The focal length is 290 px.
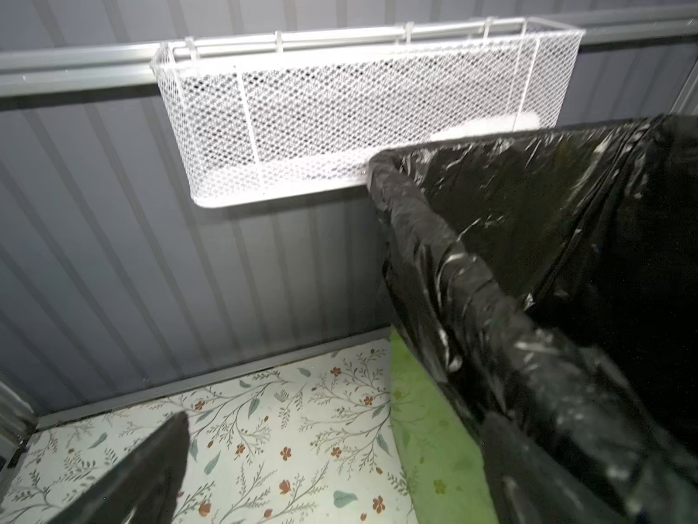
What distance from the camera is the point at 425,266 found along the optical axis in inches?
5.85

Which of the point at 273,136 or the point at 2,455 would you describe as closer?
the point at 273,136

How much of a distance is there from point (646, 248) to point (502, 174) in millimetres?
163

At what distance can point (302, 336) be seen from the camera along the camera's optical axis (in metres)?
0.580

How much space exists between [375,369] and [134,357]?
16.70 inches

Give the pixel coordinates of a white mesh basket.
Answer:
(358, 114)

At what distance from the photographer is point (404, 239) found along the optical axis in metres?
0.166

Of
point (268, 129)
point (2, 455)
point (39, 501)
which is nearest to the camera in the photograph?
point (268, 129)

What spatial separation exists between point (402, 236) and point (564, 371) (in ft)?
0.307

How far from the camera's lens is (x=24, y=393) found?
46.4cm

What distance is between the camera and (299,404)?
48.4 centimetres

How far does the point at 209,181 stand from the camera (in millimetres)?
256

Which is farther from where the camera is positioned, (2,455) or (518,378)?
(2,455)

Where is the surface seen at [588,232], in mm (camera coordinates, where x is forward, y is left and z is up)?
(351, -272, 32)

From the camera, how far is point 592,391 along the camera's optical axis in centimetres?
9.0

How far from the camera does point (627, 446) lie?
0.079m

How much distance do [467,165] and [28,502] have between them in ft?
2.271

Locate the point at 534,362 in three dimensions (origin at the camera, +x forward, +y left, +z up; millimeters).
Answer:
(97, -59, -30)
